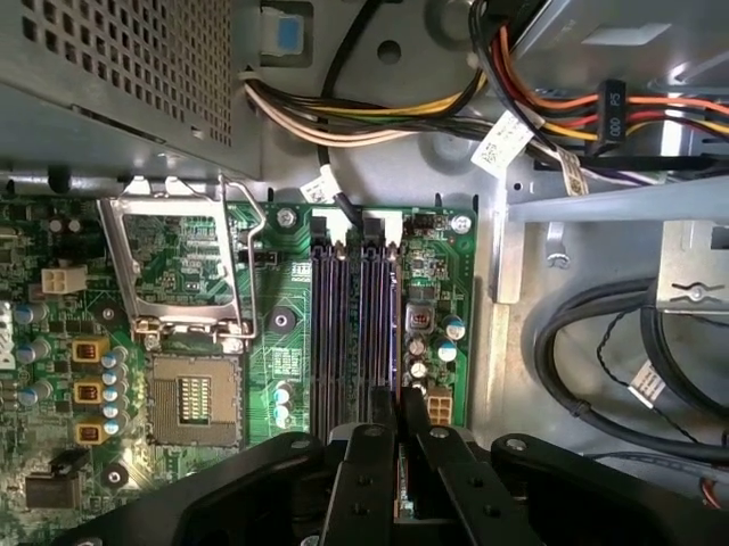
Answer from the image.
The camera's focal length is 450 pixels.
Q1. Before the grasp: does the CPU socket fit within a 20mm grip aperture? Write 1 for yes and 0 for no.
A1. 0

Q2. How far away from the viewer does the ram sit? Report lengths in millimeters. Just the number.
A2. 179

Q3. Tell me how far into the scene the CPU socket sits, measured from the camera. Report lengths in millimeters. Just the number.
A3. 195

